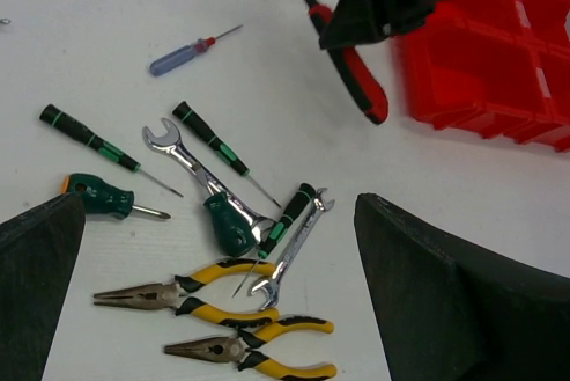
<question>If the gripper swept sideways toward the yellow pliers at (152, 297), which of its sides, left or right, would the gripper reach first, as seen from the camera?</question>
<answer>Right.</answer>
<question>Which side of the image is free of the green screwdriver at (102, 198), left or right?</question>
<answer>Right.</answer>
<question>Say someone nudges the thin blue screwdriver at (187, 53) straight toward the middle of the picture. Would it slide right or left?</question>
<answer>Right.</answer>
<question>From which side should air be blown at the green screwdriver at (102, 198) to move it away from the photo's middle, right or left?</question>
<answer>Right.</answer>
